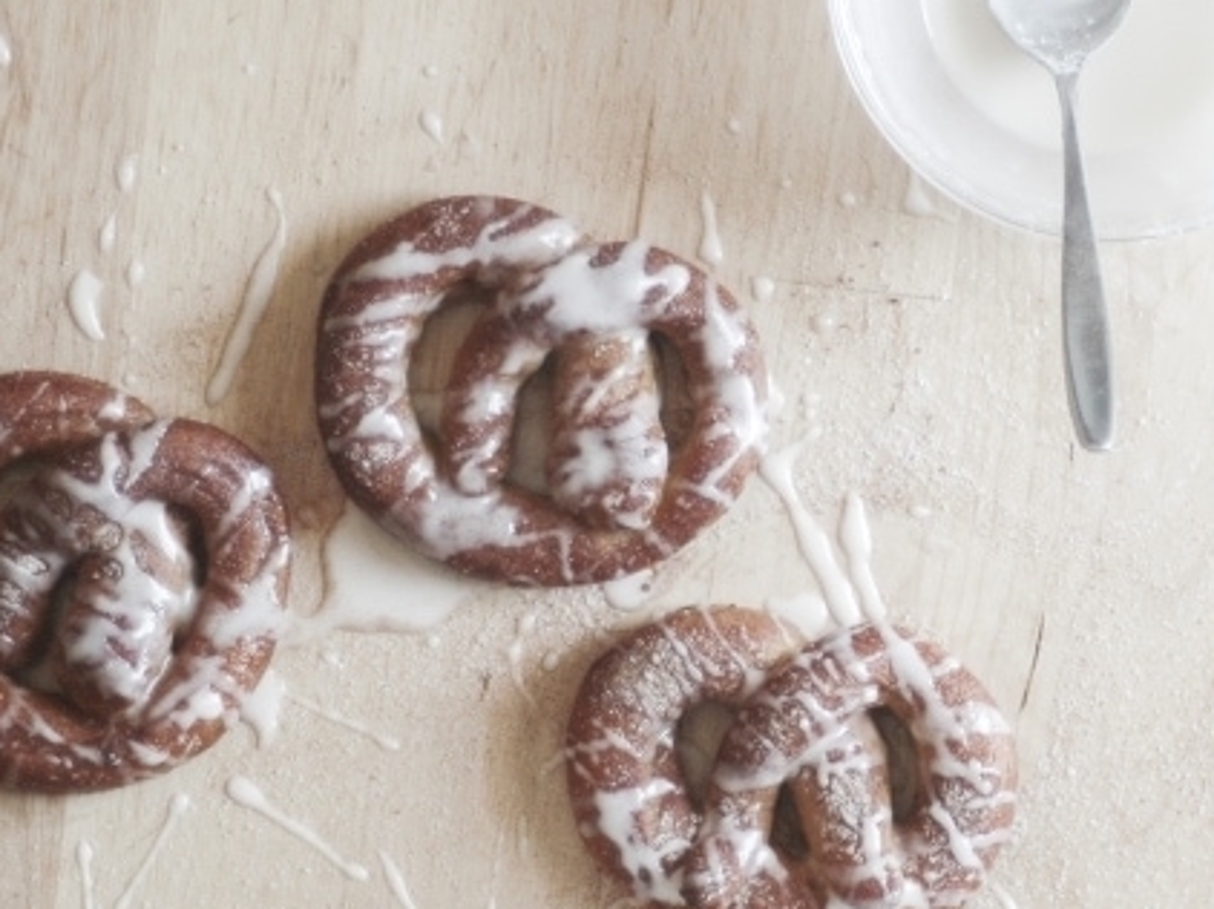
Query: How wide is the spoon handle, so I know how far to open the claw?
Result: I'd put it at 0.011 meters.
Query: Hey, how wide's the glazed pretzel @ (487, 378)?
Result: I'd put it at 0.113 meters.
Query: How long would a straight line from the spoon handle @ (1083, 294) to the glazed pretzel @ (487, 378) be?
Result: They're about 0.152 meters apart.
